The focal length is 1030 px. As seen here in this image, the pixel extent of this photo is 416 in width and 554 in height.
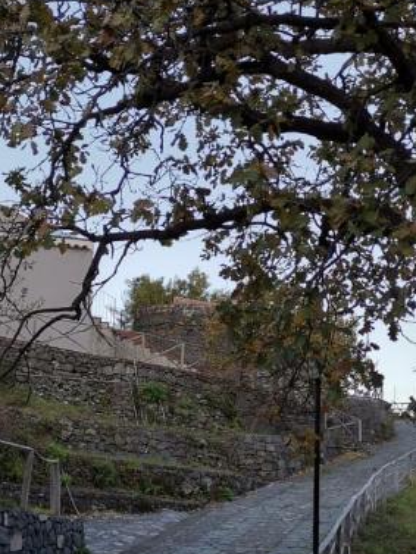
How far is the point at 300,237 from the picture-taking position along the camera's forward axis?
5.71 metres

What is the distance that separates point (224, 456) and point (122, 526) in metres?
8.01

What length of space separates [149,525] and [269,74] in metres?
15.3

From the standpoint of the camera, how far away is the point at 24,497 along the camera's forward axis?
44.6 feet

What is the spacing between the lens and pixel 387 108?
585cm

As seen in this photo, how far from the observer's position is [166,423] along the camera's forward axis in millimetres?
28790

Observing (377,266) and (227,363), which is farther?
(227,363)

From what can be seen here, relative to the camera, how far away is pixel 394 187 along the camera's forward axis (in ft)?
19.1

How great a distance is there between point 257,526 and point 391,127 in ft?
51.9

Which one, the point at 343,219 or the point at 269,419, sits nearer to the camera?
the point at 343,219

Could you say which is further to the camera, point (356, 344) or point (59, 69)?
point (356, 344)

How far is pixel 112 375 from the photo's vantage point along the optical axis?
29.3m

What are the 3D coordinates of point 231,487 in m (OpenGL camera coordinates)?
(0.61, -5.44, -26.46)

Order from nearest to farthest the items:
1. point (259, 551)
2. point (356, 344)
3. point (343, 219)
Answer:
point (343, 219)
point (356, 344)
point (259, 551)

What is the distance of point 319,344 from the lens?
6805 mm

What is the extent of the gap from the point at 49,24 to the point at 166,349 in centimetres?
3284

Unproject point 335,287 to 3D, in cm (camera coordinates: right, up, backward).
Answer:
(88, -8, -722)

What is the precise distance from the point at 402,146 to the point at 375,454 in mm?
32106

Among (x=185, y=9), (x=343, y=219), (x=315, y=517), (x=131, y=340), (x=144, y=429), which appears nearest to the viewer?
(x=343, y=219)

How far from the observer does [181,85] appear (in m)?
7.03

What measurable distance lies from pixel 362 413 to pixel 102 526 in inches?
892

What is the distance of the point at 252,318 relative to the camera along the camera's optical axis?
295 inches

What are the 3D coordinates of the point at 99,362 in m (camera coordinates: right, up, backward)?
(-3.12, -2.45, -29.35)
